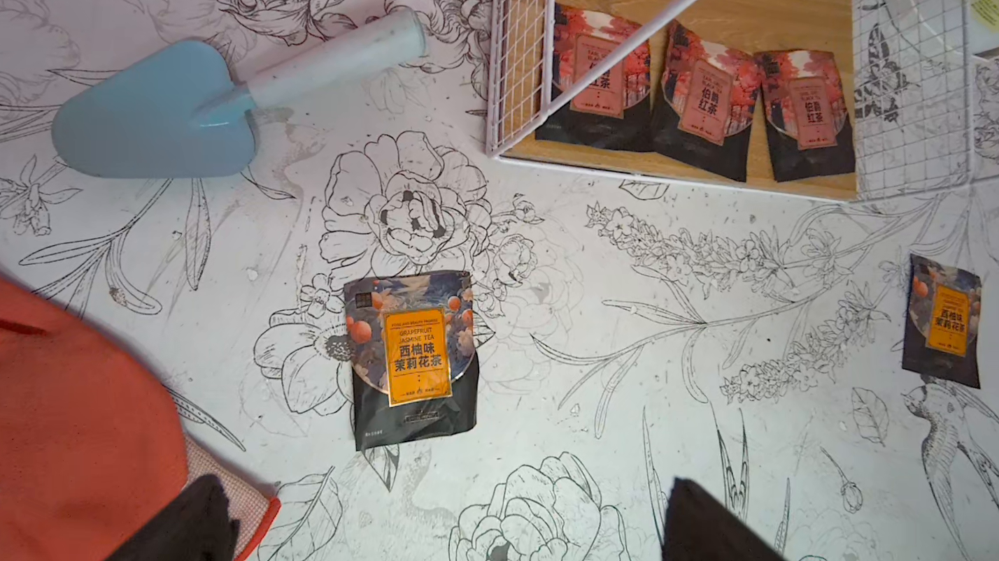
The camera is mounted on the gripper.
> Pushing the whole blue trowel at (x=164, y=117) away from the orange glove at (x=3, y=423): right or left, camera view?
right
> Does hugging the right side of the frame give less or more clearance from the whole blue trowel at (x=164, y=117) than hugging the left side?
more
